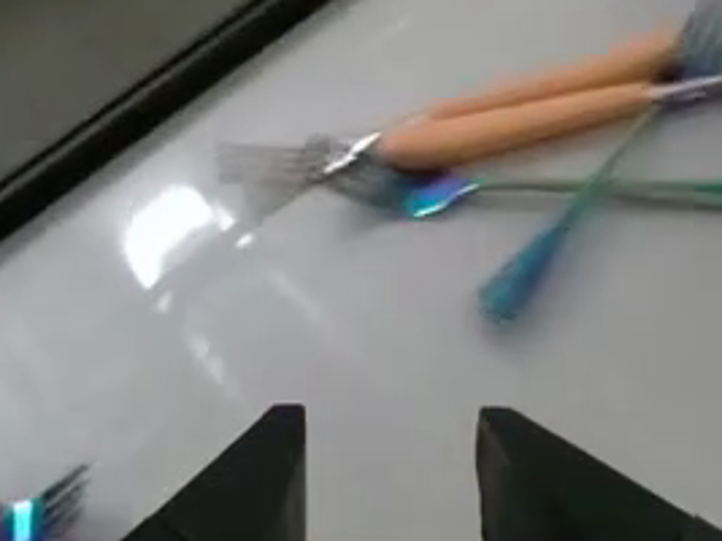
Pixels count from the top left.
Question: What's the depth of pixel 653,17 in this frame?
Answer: 398 millimeters

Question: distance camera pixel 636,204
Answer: 338 millimeters

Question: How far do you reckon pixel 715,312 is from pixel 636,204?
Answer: 55 millimeters

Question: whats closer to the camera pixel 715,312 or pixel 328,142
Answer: pixel 715,312

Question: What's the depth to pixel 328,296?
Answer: 348 millimeters

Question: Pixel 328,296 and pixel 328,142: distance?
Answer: 84 millimeters

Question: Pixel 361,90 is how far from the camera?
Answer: 418 millimeters

